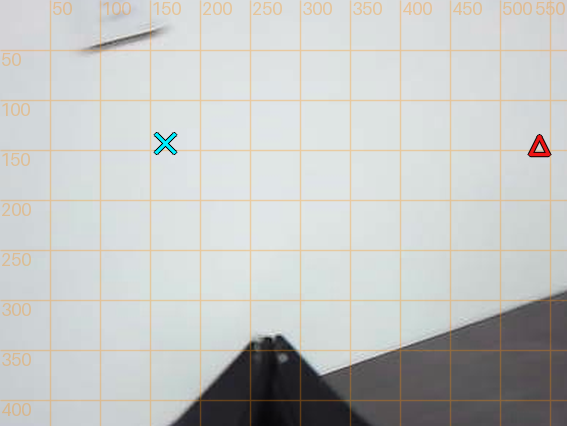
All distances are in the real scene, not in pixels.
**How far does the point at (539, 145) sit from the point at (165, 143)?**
19.3 in

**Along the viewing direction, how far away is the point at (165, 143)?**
32.3 in

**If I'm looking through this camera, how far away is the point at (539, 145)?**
35.4 in

